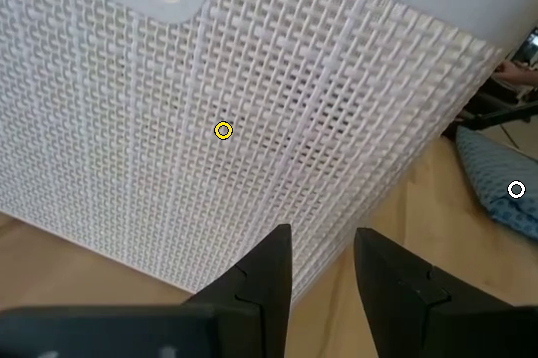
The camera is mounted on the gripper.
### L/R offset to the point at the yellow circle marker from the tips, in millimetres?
38 mm left

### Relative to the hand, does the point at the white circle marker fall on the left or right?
right

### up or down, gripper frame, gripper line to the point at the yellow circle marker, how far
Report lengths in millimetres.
31 mm up

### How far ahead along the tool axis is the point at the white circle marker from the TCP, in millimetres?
roughly 316 mm

